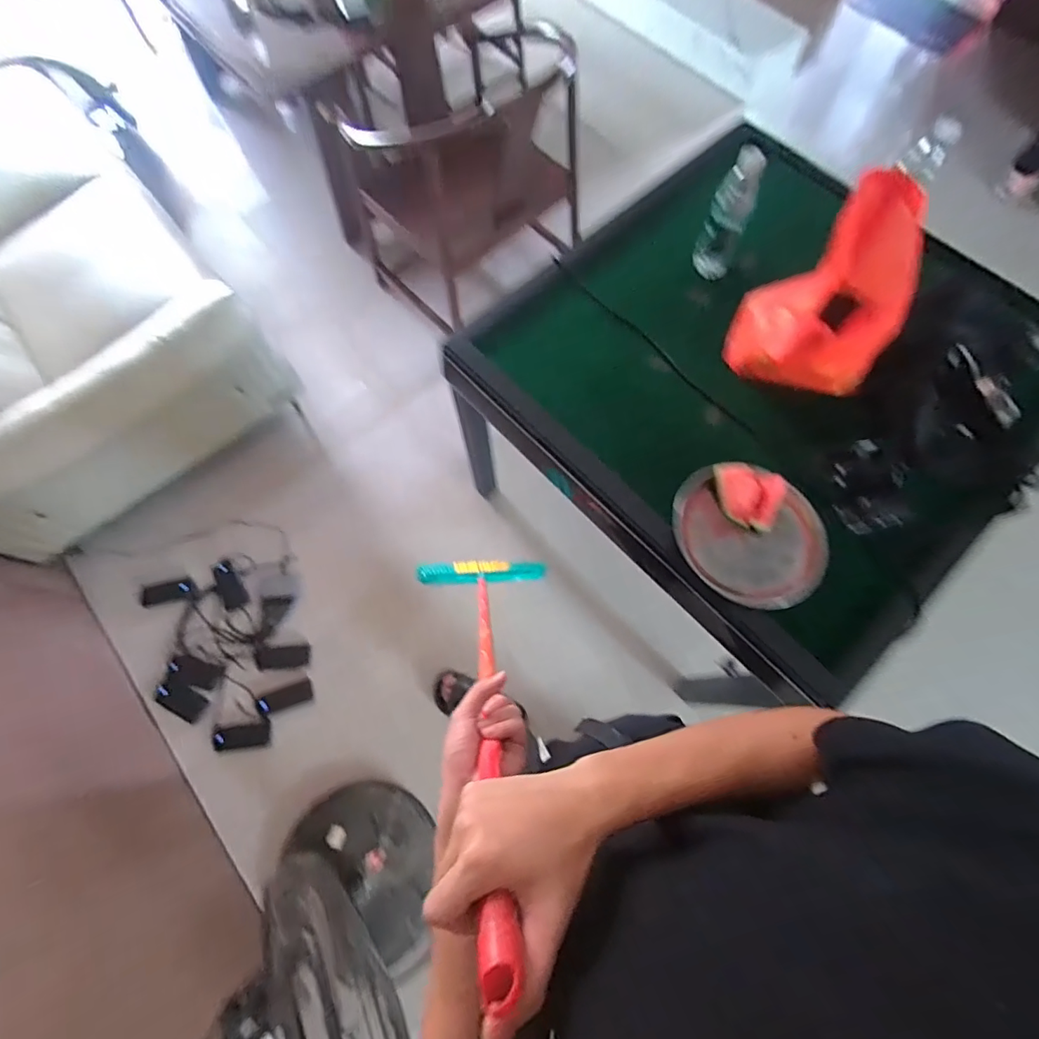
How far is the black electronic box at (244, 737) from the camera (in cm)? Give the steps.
Endpoints: (211, 741), (271, 731)
Actual size ~ 17.1 cm
Size in pixels = sqrt((271 - 211)**2 + (741 - 731)**2) = 61 px
Focal length ~ 500 px
Depth = focal length * actual size / size in pixels = 500 * 17.1 / 61 = 140.2 cm
